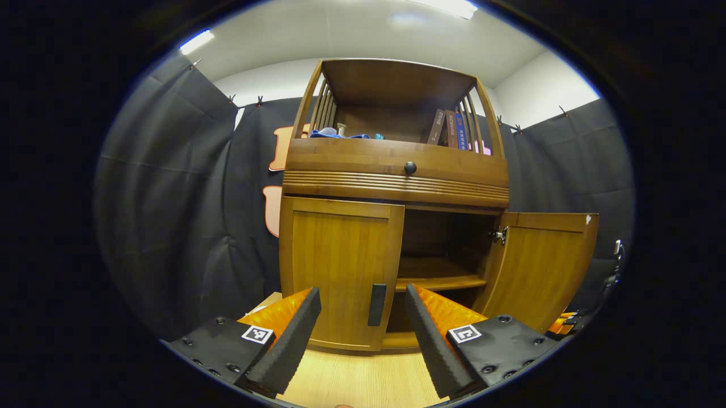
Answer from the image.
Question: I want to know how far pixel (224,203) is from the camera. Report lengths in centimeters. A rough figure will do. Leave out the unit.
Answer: 82

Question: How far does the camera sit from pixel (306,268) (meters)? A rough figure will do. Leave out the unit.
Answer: 0.39

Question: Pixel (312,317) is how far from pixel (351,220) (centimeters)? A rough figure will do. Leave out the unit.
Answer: 28

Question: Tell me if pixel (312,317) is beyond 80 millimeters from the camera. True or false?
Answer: true

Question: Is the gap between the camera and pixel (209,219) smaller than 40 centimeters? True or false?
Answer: false

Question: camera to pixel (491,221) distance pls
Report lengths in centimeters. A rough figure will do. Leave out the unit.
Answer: 40

